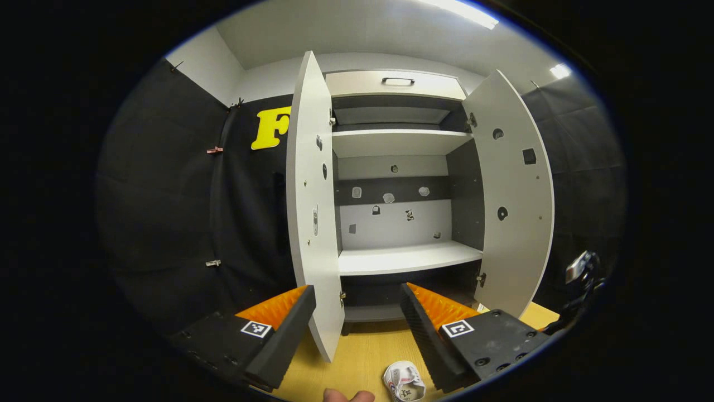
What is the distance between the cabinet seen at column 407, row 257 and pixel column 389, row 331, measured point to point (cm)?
34.5
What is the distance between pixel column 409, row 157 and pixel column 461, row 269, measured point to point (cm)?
58.3
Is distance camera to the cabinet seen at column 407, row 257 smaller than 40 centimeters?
nope
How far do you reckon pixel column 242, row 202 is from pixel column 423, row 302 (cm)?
99.6
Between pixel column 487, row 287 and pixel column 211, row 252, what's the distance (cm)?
124.8
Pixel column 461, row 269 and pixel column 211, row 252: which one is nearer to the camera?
pixel column 461, row 269
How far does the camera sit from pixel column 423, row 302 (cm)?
10.4
